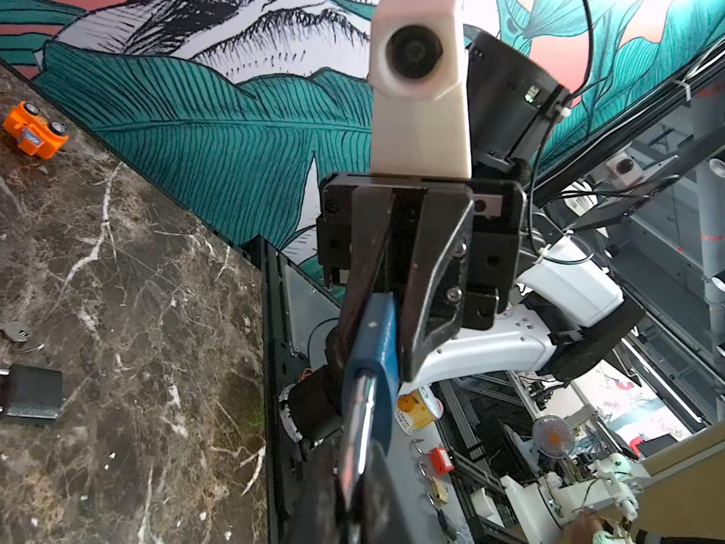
> Distance of the point at 296,330 from the lens?
0.576 meters or so.
> Can you tell if the point at 290,56 is closer to the camera than the point at 94,221? True or false?
false
> Give the depth of the point at 57,520 relative to the camera.
Looks like 0.219 meters.
